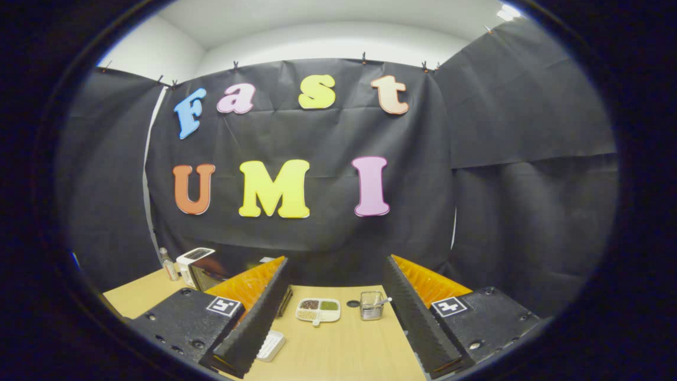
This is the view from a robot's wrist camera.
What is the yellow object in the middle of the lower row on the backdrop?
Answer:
A letter M
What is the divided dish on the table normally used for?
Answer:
Holding small portions of food separately
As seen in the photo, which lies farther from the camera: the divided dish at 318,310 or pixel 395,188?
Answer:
pixel 395,188
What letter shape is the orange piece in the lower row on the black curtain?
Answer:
A letter U
